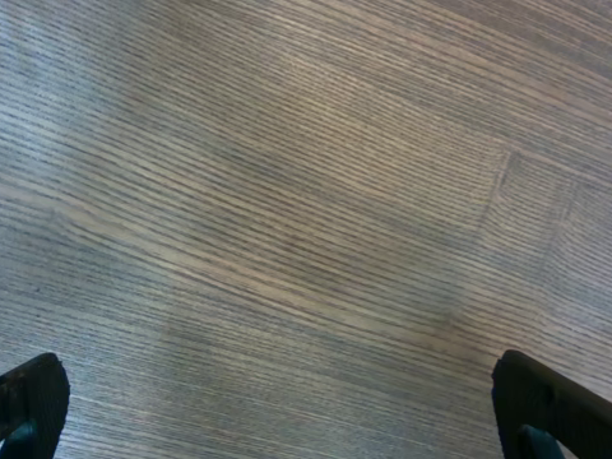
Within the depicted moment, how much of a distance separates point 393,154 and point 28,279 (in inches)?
5.95

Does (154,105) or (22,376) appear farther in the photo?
(154,105)

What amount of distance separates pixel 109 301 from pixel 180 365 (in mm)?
37

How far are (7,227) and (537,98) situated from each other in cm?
22.5

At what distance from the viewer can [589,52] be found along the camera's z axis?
0.194 metres

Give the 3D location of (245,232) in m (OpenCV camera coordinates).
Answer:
(-0.024, 0.001, 0.164)

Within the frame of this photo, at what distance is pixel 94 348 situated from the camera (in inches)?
6.03

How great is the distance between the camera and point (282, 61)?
6.50 inches

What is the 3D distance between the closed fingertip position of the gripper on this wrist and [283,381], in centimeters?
8.0

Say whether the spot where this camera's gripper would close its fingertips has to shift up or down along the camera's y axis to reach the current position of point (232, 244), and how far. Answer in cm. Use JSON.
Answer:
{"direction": "up", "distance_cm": 2.8}

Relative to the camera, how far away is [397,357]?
0.589 feet

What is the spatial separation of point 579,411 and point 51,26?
7.53 inches

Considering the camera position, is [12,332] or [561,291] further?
[561,291]

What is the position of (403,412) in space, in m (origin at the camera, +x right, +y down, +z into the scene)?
(0.042, 0.079, 0.181)

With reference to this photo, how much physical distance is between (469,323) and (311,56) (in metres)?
0.133

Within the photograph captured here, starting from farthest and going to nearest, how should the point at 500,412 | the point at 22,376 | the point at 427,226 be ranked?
the point at 427,226, the point at 500,412, the point at 22,376

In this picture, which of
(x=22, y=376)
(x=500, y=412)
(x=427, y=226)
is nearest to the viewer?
(x=22, y=376)

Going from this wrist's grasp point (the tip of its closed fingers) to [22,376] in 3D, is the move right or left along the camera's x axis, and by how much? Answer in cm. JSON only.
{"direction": "left", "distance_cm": 4.8}

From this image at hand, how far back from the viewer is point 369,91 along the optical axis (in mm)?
173

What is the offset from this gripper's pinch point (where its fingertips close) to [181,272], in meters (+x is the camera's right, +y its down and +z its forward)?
(-0.043, -0.017, 0.064)

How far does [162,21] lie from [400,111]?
0.102 m

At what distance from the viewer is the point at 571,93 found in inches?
7.60

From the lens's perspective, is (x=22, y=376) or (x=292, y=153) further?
(x=292, y=153)

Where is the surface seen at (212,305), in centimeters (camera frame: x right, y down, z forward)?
(-3.7, 3.0, 16.2)

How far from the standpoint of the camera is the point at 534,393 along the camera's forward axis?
0.083 meters

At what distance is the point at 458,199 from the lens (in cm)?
18.3

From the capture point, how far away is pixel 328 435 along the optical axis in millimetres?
174
